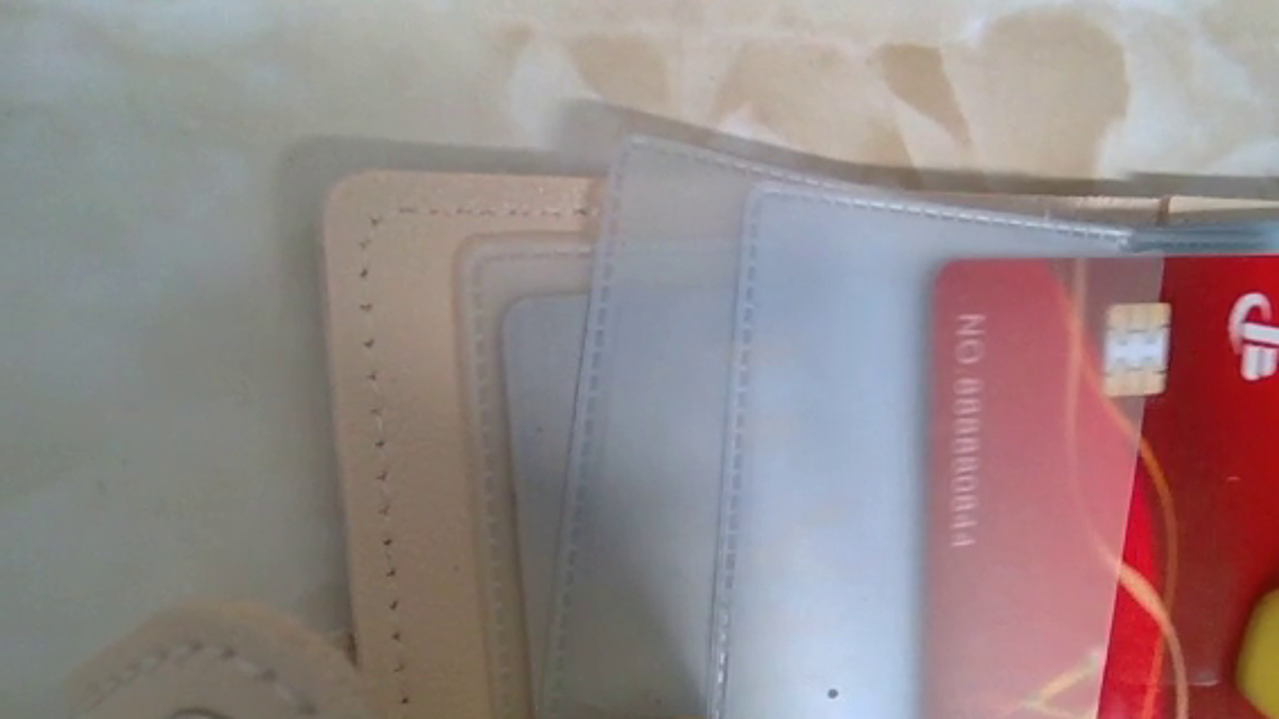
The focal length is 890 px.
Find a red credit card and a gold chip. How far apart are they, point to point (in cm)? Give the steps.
Red credit card: pixel (1228, 505), depth ≈ 11.3 cm
Gold chip: pixel (1133, 358), depth ≈ 10.5 cm
Gap in the image plane ≈ 2.4 cm
Depth gap = 11.3 - 10.5 = 0.8 cm
Straight-line distance = √(gap in the image plane² + depth gap²) = √(2.4² + 0.8²) = 2.5 cm
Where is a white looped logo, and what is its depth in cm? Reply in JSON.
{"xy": [1262, 328], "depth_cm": 11.0}
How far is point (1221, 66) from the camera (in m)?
0.124
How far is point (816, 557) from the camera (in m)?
0.096
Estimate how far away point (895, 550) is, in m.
0.099
